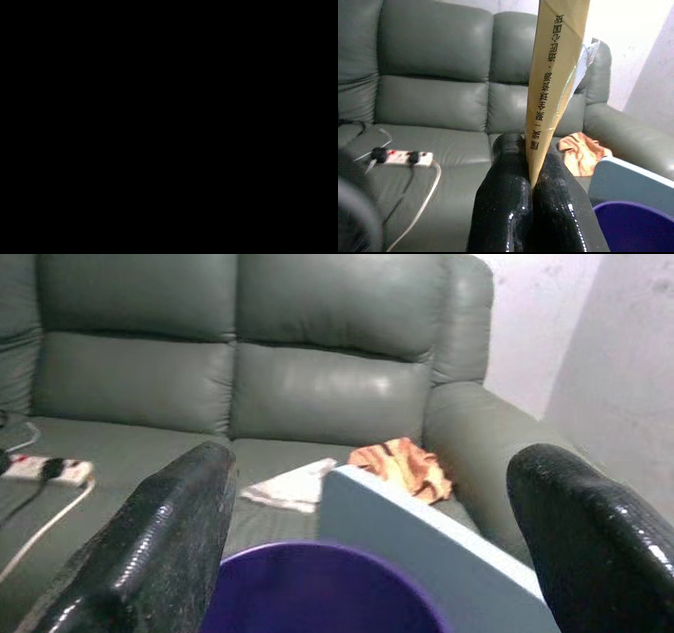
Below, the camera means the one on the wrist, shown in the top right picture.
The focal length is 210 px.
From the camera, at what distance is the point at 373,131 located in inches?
33.08

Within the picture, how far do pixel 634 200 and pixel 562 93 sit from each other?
1.959ft

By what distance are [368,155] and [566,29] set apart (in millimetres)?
810

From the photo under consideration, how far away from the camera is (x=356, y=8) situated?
878mm

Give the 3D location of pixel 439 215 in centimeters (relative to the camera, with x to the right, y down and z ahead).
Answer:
(-18.9, 24.9, 58.7)

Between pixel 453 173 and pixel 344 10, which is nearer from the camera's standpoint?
pixel 453 173

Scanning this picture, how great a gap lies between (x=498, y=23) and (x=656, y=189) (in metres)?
0.888

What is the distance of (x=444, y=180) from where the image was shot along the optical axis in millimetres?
671

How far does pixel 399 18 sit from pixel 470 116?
0.508 m

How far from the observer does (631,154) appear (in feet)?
2.822

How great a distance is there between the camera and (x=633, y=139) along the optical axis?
2.927 ft

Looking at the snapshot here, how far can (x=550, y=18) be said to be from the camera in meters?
0.056

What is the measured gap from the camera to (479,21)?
0.956 m

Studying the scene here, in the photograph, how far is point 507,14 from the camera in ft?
3.300

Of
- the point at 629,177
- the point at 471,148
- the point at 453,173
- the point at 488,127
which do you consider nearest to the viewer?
the point at 629,177

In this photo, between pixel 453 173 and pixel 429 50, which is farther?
pixel 429 50

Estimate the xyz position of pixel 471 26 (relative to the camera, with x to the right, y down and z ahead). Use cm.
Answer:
(-16.0, -44.8, 93.8)

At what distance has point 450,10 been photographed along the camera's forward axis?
3.065 ft

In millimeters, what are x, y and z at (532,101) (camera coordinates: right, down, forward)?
(7, -7, 62)

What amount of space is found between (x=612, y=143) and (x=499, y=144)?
981 millimetres

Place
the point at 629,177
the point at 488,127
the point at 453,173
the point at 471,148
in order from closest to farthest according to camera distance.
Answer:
the point at 629,177 → the point at 453,173 → the point at 471,148 → the point at 488,127

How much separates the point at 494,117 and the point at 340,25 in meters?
0.737

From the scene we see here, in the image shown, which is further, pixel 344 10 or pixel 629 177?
pixel 344 10
